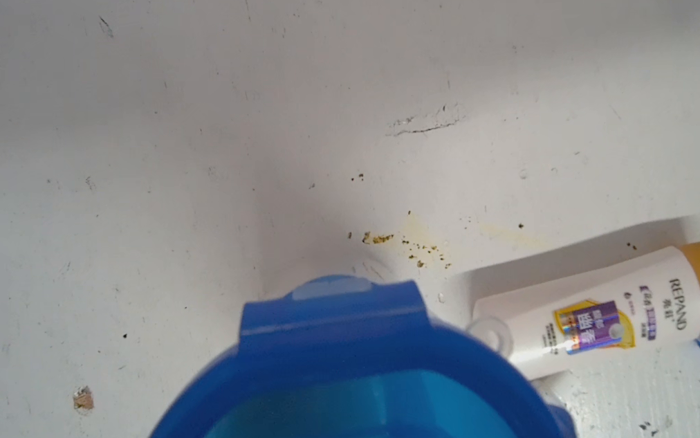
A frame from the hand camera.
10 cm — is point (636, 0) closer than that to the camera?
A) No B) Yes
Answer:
A) No
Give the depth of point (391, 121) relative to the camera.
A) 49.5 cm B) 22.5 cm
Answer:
B) 22.5 cm
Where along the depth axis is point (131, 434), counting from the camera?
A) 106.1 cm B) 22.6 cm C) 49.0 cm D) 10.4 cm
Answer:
B) 22.6 cm
